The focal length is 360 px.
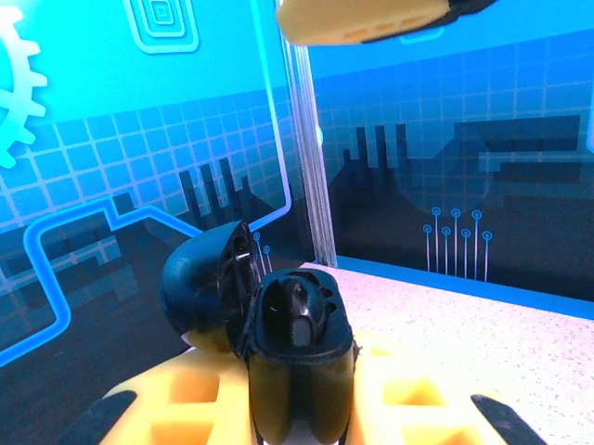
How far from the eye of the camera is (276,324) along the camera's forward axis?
0.071m

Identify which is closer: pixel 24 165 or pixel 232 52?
pixel 24 165

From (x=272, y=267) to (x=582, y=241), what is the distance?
0.555 m

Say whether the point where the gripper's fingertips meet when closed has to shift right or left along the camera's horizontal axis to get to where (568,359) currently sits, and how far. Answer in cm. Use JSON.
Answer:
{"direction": "right", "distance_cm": 36.1}

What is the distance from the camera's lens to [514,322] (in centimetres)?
55.9

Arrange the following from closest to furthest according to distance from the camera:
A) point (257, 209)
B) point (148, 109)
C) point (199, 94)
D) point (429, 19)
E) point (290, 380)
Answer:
point (290, 380), point (429, 19), point (148, 109), point (199, 94), point (257, 209)

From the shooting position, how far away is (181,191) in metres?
0.599

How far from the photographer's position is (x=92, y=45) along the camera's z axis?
0.476m

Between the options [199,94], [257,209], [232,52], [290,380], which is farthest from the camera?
[257,209]

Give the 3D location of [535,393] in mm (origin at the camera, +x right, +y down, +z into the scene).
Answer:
(292, 209, 436)

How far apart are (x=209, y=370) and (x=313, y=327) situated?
0.91 inches

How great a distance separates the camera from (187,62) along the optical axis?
58.4 centimetres

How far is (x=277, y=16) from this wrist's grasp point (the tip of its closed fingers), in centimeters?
12.6

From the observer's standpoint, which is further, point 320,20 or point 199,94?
point 199,94

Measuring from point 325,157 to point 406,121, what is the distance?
0.669 feet

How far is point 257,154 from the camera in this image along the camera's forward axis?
0.722 meters

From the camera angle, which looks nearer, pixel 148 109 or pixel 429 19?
pixel 429 19

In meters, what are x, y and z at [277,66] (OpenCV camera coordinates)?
(-0.041, -0.320, 0.738)

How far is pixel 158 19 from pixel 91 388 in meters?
0.552

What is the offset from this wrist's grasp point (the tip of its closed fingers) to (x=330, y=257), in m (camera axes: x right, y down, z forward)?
(0.082, 0.052, 0.796)

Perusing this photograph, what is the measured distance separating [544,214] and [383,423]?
655mm

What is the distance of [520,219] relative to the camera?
1.999 feet

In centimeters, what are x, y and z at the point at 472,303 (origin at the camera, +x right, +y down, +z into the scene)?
(30.4, 14.1, 62.0)

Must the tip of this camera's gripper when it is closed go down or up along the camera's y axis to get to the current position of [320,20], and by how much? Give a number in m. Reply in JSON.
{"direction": "up", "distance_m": 0.112}

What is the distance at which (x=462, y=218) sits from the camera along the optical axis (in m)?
0.671

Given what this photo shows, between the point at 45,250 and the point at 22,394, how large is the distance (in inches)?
7.12

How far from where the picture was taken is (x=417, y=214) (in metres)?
0.727
